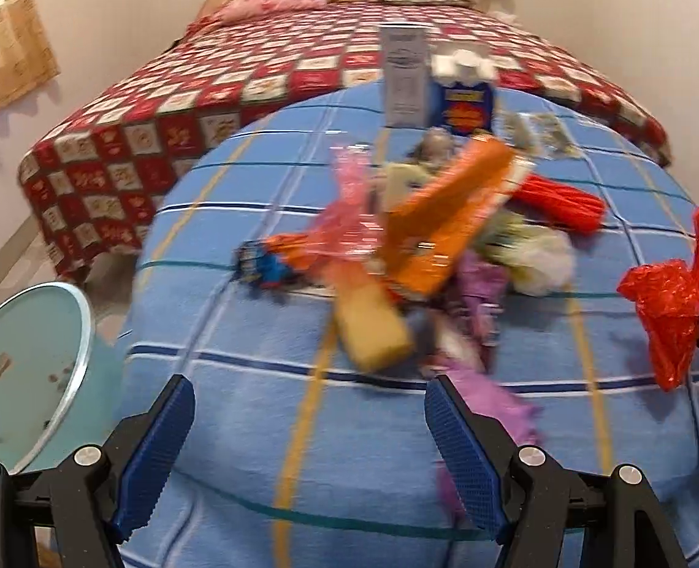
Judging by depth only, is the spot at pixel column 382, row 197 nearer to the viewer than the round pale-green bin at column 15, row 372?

Yes

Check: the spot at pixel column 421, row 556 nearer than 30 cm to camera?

Yes

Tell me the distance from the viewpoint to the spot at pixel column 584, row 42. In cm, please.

Around 173.5 cm

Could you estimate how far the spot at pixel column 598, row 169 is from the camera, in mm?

Around 345 mm

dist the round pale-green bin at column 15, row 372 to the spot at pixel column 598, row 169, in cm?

Around 70.9 cm

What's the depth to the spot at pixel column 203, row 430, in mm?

Around 181 mm

